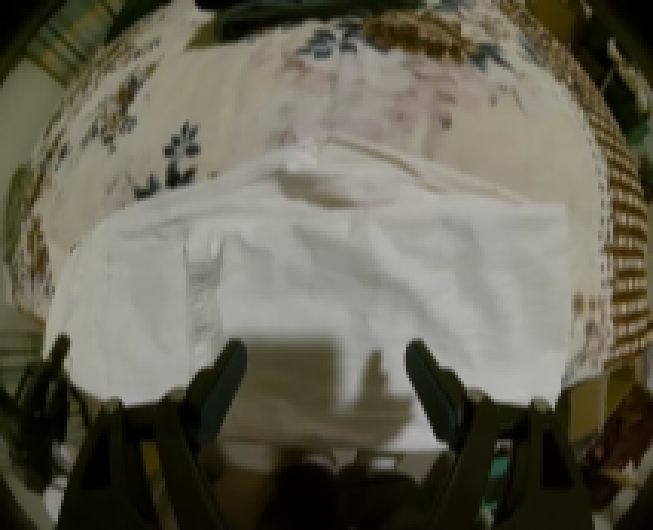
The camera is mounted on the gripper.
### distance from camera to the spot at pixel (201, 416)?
Its depth is about 6.5 cm.

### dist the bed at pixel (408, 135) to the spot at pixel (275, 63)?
The distance is about 15.7 cm.

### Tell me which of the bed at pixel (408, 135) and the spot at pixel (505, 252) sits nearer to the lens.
The spot at pixel (505, 252), I think.

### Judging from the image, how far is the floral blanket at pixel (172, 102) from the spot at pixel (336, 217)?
~24.4 cm

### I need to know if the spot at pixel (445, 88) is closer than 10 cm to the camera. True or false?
false

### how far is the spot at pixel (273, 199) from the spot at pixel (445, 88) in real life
It comes to 19.4 cm.

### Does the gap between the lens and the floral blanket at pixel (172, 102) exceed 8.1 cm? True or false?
true

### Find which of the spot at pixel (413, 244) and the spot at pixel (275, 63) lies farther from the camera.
It would be the spot at pixel (275, 63).

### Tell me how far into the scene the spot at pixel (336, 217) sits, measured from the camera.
Looks like 16.1 cm.

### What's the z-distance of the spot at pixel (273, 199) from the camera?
Estimated at 17.6 cm.

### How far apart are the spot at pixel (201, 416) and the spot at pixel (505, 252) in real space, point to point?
Looks like 19.4 cm.

